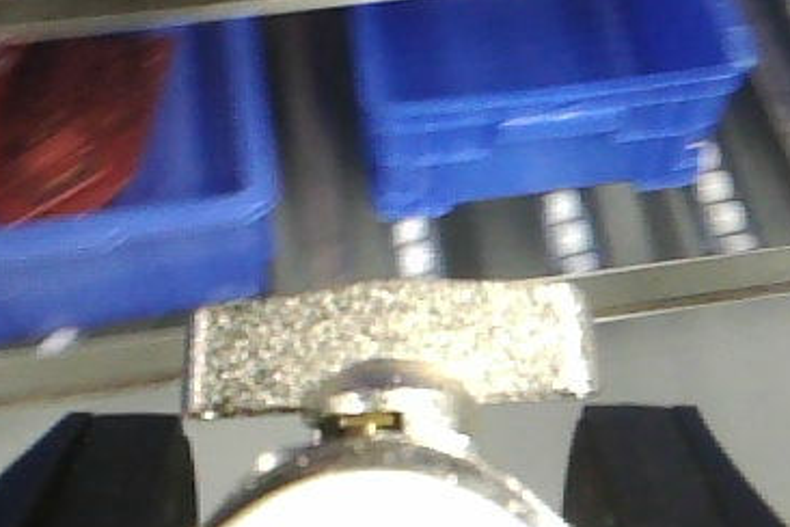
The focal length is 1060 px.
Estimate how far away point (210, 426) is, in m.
1.140
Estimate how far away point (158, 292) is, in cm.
93.7
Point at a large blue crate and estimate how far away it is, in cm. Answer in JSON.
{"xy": [553, 65], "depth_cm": 102.7}
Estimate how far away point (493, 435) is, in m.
1.198
